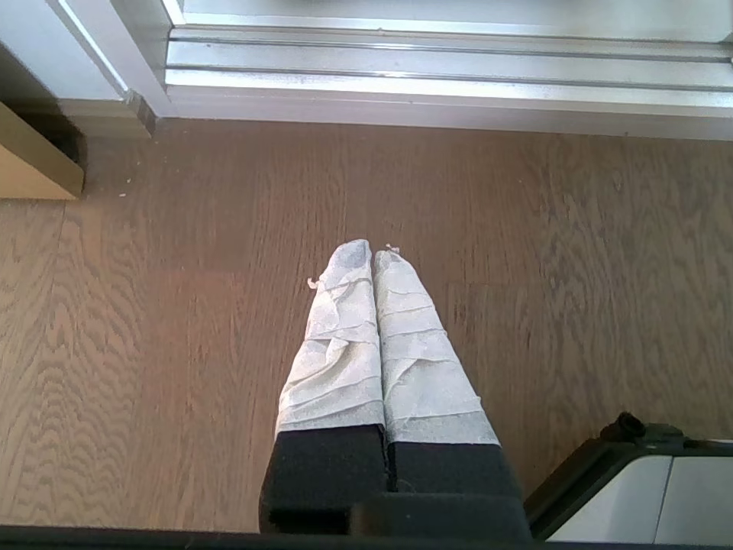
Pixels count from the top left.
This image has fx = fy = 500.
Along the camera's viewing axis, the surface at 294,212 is 69.9 centimeters out.
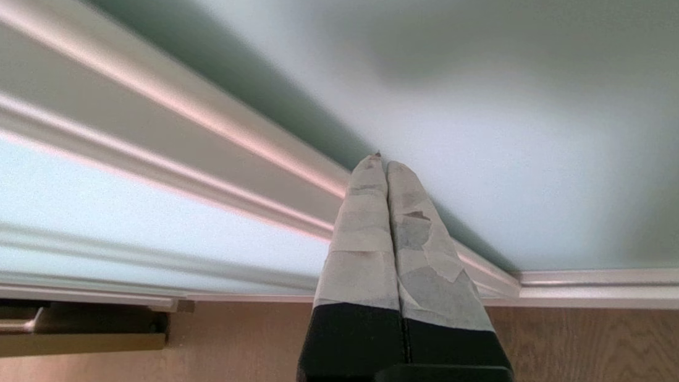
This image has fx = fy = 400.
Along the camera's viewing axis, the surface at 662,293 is 57.0 centimeters out.
